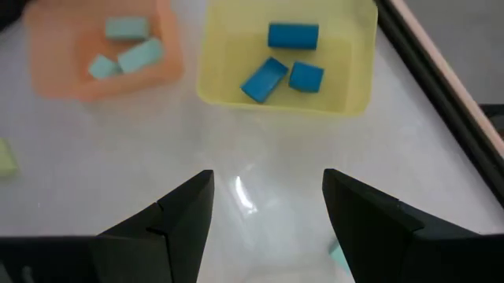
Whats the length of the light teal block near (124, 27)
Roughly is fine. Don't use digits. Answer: Sixty-five millimetres.
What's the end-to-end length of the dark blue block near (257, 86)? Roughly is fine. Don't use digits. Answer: Sixty millimetres.
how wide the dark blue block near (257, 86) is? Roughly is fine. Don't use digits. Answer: Thirty-two millimetres.
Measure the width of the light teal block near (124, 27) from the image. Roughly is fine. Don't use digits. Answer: Thirty-three millimetres.
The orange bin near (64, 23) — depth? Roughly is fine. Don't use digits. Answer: Three hundred fifty-seven millimetres.
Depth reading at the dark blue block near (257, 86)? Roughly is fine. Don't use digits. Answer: Three hundred twenty-six millimetres.
